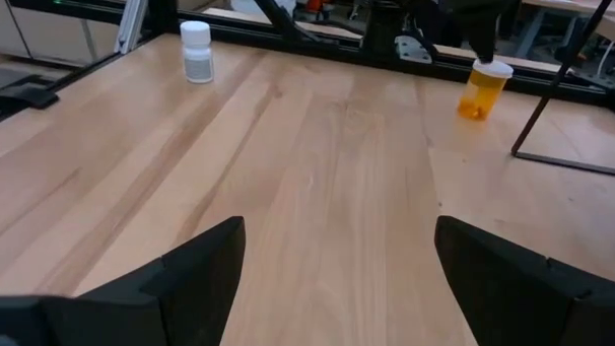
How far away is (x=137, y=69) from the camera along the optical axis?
16.96 inches

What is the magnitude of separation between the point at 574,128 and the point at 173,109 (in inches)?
20.19

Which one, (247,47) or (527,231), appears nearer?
(527,231)

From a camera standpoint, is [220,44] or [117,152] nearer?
[117,152]

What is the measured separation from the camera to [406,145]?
0.358 meters

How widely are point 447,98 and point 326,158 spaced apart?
0.809ft

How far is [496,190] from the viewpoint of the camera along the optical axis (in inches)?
12.31

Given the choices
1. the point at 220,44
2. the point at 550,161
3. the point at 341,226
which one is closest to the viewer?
the point at 341,226

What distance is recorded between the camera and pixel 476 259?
8.4 cm

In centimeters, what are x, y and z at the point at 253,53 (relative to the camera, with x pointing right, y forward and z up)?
(-8.6, 52.2, 19.0)

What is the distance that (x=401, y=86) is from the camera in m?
0.479

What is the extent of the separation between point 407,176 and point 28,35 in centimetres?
252.9

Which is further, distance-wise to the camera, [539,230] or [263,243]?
[539,230]

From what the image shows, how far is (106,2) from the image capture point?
22.16 inches

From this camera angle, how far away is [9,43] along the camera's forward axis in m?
1.974

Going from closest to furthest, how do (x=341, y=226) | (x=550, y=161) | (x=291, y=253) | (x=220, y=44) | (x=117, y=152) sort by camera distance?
(x=291, y=253) → (x=341, y=226) → (x=117, y=152) → (x=550, y=161) → (x=220, y=44)

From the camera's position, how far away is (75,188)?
0.257 metres

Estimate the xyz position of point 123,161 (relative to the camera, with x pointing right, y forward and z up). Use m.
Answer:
(-0.162, 0.288, 0.010)

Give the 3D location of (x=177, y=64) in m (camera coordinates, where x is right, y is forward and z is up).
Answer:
(-0.181, 0.456, 0.151)

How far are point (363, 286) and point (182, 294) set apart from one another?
17.2cm

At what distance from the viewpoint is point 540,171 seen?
1.133 ft

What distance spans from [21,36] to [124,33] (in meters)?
2.145

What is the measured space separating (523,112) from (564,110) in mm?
80
